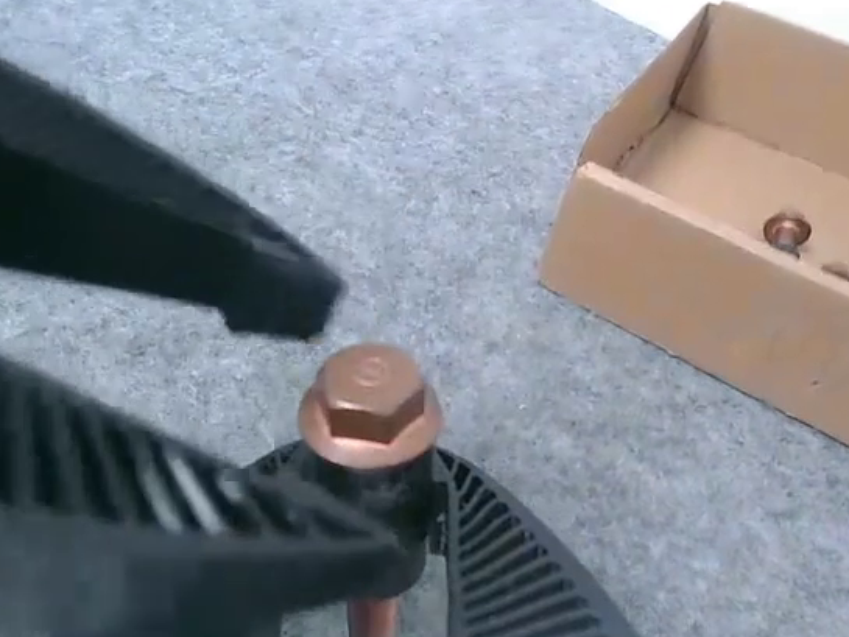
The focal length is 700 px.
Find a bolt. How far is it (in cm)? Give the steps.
Pixel: (789, 229)
Edge pixels: (766, 220), (808, 240)
Apparent span = √((808 − 766)² + (240 − 220)²) = 47 px
True span ≈ 2.2 cm
Distance = focal length × true span ÷ apparent span = 700 × 2.2 ÷ 47 = 32.8 cm
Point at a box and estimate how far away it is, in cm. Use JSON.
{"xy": [757, 117], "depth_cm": 40.0}
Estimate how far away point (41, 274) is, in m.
0.101
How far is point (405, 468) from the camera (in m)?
0.099
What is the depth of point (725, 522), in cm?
25.8
